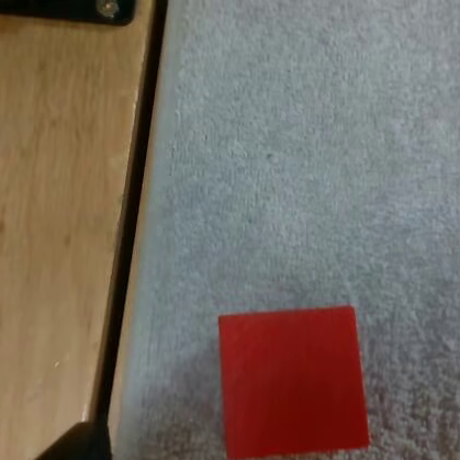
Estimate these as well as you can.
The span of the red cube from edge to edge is 3.9 centimetres.
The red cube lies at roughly 18.5 centimetres from the camera.
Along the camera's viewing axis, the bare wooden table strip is 23.5 centimetres out.
